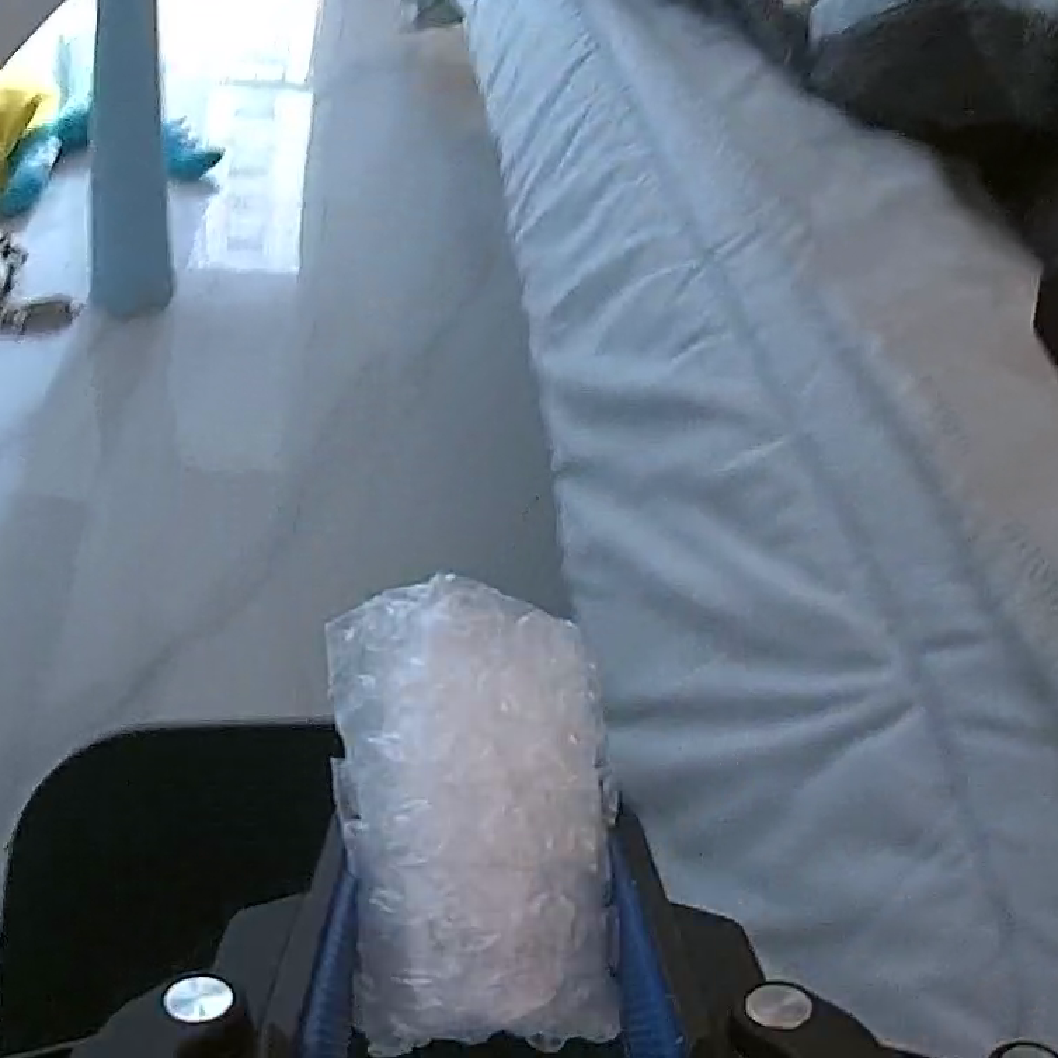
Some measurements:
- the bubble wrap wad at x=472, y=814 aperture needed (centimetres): 3.5
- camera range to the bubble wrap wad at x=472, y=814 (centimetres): 10.3
